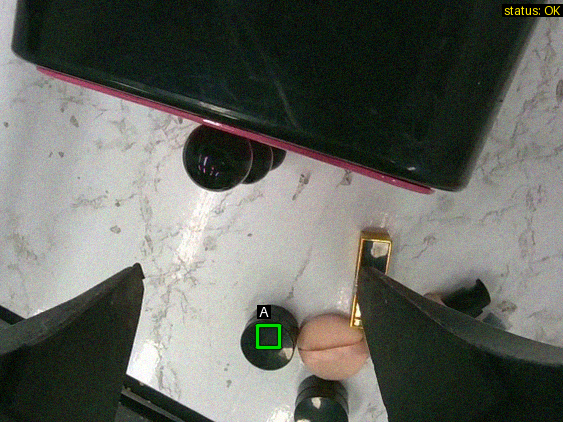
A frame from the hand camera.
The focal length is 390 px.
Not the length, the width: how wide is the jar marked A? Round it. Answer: 4 cm, roughly.
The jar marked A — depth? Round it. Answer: That's 31 cm.
